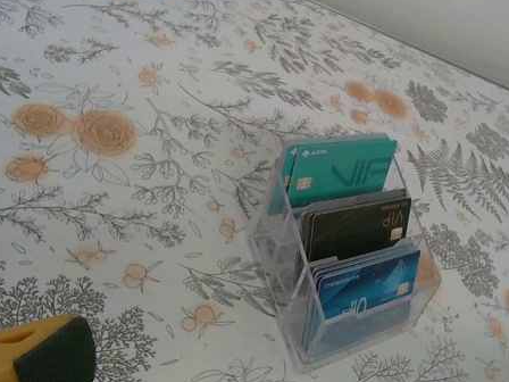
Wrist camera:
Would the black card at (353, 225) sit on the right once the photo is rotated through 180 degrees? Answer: no
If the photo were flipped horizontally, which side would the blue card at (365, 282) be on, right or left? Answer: left
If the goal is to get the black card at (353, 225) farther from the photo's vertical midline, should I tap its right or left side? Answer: left
